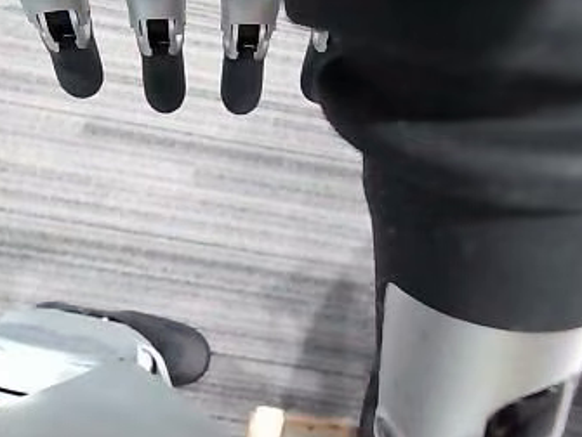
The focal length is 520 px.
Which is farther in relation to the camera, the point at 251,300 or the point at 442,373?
the point at 251,300

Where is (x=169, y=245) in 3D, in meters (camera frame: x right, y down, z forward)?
(-0.131, 0.029, 0.547)

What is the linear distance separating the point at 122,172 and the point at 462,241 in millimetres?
535

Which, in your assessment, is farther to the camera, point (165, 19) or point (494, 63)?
point (165, 19)

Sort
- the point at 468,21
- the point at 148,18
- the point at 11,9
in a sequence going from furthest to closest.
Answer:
the point at 11,9 > the point at 148,18 > the point at 468,21

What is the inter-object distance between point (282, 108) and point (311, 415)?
0.339 m

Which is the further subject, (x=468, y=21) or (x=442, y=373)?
(x=442, y=373)

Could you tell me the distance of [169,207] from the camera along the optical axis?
0.558 metres

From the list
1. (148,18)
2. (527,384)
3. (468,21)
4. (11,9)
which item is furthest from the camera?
(11,9)

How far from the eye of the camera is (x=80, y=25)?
0.504ft

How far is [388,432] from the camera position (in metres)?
0.091

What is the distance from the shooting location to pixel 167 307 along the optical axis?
53.1 cm

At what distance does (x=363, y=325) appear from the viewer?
56.7cm

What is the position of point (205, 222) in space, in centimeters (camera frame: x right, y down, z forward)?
(-9.3, 0.5, 56.1)

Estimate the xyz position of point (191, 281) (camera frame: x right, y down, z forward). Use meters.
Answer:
(-0.105, 0.067, 0.542)

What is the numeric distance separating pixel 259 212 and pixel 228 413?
21.3cm

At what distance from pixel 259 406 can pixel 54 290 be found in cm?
24.2

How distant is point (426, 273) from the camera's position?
72 mm

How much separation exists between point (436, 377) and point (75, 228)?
1.702 feet

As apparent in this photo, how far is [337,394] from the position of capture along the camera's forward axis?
544mm

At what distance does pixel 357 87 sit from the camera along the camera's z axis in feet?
0.218

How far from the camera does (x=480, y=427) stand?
0.264ft

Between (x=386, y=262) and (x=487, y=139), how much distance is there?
0.024 meters
